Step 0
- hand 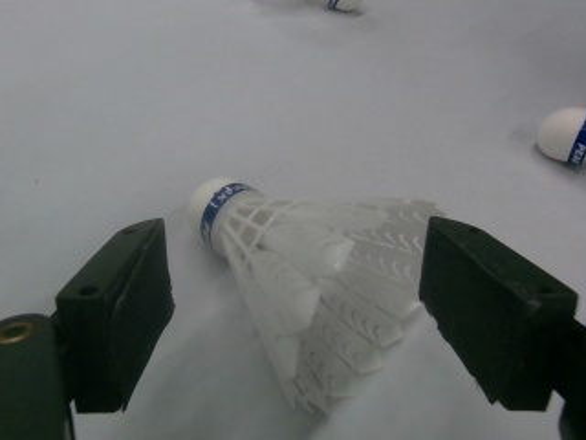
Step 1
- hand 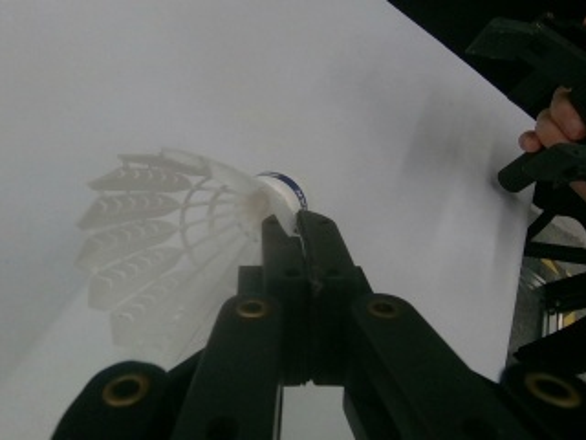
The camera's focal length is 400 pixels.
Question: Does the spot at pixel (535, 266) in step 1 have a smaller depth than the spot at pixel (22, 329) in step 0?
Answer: no

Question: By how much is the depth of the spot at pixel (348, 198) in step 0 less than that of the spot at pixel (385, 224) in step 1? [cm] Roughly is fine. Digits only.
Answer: 11

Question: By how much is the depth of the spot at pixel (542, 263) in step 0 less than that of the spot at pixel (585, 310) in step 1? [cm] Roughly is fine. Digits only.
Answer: 117

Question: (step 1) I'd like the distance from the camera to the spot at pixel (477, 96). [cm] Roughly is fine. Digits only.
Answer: 43

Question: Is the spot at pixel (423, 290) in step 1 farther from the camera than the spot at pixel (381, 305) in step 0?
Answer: yes

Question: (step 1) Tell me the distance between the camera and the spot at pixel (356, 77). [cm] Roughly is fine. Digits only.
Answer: 35

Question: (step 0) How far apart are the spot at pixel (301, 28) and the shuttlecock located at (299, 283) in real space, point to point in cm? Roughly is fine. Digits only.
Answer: 24

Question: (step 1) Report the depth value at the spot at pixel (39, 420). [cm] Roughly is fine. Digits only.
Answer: 15

